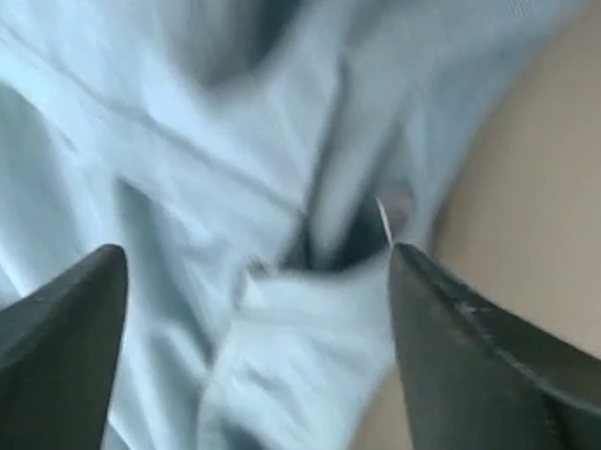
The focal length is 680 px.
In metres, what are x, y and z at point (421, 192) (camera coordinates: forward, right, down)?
(0.223, 0.039, -0.011)

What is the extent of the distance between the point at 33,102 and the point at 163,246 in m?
0.080

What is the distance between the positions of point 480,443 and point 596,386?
19 millimetres

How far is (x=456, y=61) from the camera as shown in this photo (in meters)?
0.192

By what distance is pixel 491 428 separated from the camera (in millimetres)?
88

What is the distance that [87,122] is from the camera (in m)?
0.260

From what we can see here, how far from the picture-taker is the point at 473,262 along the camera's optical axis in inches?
9.15

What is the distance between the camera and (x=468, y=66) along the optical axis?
19.2 centimetres

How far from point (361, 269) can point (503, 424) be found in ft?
0.513

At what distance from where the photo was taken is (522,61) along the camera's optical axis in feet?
0.609

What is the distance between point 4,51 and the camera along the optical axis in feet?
0.831

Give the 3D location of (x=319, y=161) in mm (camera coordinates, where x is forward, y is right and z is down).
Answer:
(228, 6, -21)

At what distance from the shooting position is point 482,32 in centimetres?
18.4

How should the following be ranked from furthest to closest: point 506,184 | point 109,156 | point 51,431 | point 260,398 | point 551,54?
1. point 260,398
2. point 109,156
3. point 506,184
4. point 551,54
5. point 51,431

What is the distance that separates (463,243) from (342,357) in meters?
0.070

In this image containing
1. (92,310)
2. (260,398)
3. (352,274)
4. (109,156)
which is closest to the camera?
(92,310)

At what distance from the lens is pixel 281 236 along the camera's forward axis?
252mm

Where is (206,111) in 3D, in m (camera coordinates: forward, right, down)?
(0.226, -0.032, -0.038)

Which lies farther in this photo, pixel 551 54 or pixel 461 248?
pixel 461 248

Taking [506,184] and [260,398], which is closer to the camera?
[506,184]

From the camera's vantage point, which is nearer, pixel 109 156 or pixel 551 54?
pixel 551 54

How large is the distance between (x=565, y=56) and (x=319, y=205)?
95 millimetres

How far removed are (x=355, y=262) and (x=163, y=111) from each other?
0.286ft
